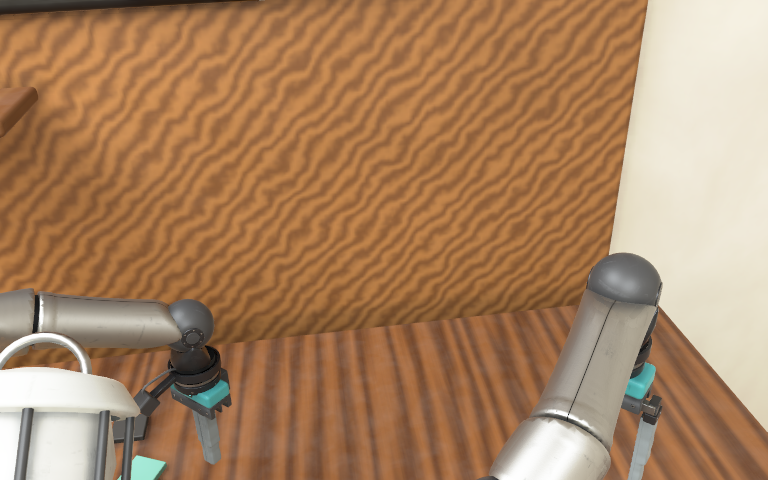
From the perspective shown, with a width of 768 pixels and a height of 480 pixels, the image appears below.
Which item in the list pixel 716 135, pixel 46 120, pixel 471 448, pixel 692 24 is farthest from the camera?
pixel 716 135

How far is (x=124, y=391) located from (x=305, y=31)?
3.247 feet

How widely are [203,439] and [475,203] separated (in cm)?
82.9

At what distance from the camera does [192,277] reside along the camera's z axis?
5.092 feet

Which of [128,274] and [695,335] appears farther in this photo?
[695,335]

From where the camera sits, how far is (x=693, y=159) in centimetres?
164.7

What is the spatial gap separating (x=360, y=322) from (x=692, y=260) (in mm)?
886

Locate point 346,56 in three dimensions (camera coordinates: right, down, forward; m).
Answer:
(-0.074, -0.363, 1.358)

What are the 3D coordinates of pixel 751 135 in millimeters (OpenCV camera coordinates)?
(877, -249, 1637)

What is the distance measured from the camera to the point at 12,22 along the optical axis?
48.89 inches

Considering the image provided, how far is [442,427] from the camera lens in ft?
4.19

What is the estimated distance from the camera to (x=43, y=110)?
1.32 meters

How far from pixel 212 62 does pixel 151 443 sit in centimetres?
72.7

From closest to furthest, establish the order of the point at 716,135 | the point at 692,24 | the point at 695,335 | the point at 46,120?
1. the point at 46,120
2. the point at 692,24
3. the point at 716,135
4. the point at 695,335

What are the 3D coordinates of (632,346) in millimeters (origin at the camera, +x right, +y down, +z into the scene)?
(217, 93, 598)

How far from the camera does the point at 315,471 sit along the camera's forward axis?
3.921 ft

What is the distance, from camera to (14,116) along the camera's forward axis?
1148mm

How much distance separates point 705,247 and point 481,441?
0.92m

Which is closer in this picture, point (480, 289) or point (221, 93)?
point (221, 93)

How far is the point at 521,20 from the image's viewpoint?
1.37 m

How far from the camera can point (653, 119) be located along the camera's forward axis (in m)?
1.58

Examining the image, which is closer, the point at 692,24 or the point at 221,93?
the point at 221,93

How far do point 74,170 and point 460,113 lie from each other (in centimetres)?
80.2
